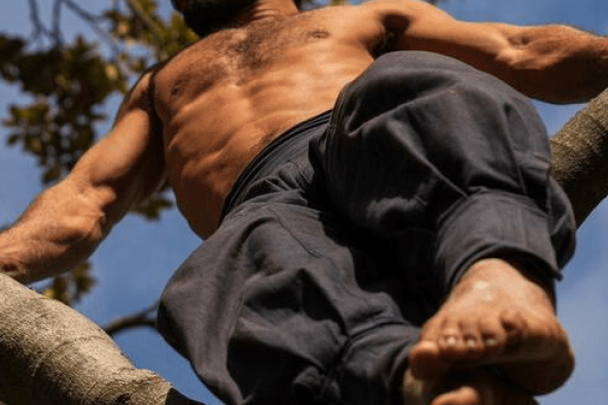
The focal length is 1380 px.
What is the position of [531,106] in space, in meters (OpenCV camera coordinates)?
(0.42, -0.18, 2.53)

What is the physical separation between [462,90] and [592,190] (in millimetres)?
398

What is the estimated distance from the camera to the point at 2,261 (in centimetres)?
351

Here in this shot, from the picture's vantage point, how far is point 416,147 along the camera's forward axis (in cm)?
241

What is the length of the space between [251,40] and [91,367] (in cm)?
152

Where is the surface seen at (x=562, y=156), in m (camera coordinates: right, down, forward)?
(0.49, -0.09, 2.64)

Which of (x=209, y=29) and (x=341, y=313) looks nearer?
(x=341, y=313)

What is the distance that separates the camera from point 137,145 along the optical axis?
4040 millimetres

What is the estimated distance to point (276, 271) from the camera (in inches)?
96.7

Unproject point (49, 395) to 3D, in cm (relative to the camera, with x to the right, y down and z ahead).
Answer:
(-50, 38, 268)

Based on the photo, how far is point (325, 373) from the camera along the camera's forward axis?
7.35 feet

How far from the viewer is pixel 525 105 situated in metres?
2.52

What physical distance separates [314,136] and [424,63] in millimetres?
509

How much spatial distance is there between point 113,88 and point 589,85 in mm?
4640

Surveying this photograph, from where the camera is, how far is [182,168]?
367 cm

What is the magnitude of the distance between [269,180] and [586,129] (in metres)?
0.69

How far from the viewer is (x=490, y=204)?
223 centimetres

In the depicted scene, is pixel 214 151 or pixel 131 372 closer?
pixel 131 372

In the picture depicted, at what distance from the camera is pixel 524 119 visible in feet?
8.04

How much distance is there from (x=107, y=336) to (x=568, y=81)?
4.67ft

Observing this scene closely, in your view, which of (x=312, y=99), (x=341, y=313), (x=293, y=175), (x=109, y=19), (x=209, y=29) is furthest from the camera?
(x=109, y=19)

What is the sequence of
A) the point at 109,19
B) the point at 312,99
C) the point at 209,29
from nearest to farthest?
1. the point at 312,99
2. the point at 209,29
3. the point at 109,19

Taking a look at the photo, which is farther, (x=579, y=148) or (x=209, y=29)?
(x=209, y=29)
